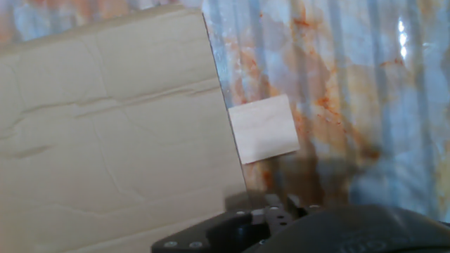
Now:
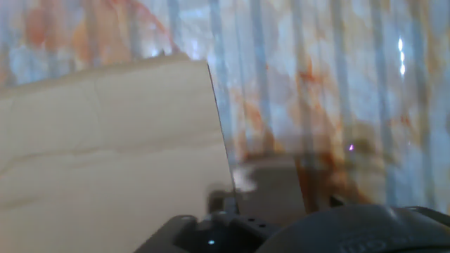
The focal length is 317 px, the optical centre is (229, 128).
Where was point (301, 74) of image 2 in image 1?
[296, 20]
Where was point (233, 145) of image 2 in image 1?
[231, 92]
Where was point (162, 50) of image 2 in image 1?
[158, 1]
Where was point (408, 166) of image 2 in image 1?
[404, 107]
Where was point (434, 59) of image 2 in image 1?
[427, 0]
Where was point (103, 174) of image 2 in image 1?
[107, 124]
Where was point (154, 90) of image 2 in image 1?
[151, 40]
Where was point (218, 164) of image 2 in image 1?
[216, 110]
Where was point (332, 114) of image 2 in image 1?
[326, 59]
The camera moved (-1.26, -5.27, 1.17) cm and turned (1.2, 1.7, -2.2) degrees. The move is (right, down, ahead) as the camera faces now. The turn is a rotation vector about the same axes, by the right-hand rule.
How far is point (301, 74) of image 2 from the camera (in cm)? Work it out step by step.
Same point in image 1: (296, 20)
Lens distortion: small
Without the rotation = (296, 20) rotated by (-1.2, -1.7, 2.2) degrees = (290, 30)
Parallax in y = 30 - 74 = -44 px
Pixels from centre = 30 - 128 = -98 px
Depth = (focal length * move down - pixels from centre * move ahead) / parallax = (317 * (-5.27) - (-98) * 1.17) / (-44) = (-1670.59 - (-114.66)) / (-44) = -1555.93 / (-44) = 35.4 cm
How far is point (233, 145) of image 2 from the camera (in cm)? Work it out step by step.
Same point in image 1: (231, 92)
Lens distortion: small
Without the rotation = (231, 92) rotated by (-1.2, -1.7, 2.2) degrees = (223, 99)
Parallax in y = 99 - 145 = -46 px
Pixels from centre = 99 - 128 = -29 px
Depth = (focal length * move down - pixels from centre * move ahead) / parallax = (317 * (-5.27) - (-29) * 1.17) / (-46) = (-1670.59 - (-33.93)) / (-46) = -1636.66 / (-46) = 35.6 cm
